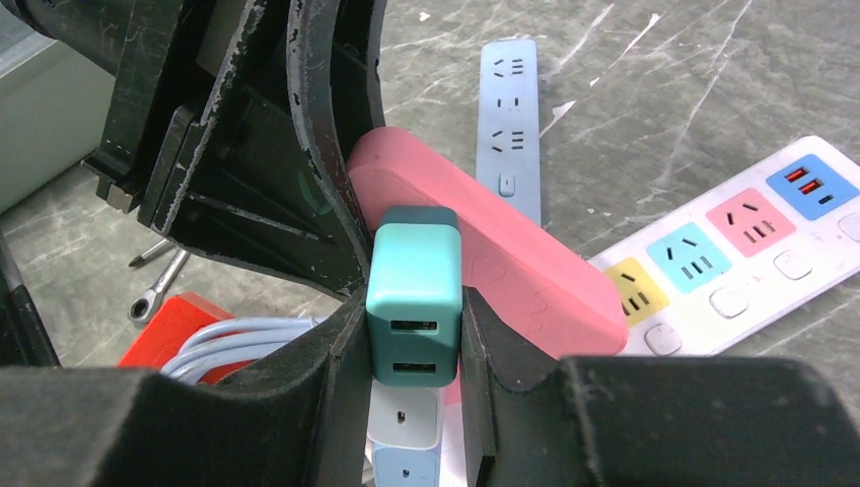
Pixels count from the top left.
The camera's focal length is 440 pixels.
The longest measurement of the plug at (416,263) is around 55 millimeters.
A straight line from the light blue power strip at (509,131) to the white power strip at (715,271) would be 157 millimeters long.
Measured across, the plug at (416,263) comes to 25 millimeters.
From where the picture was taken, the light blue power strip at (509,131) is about 314 millimeters away.
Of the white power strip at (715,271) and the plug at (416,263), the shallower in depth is the plug.
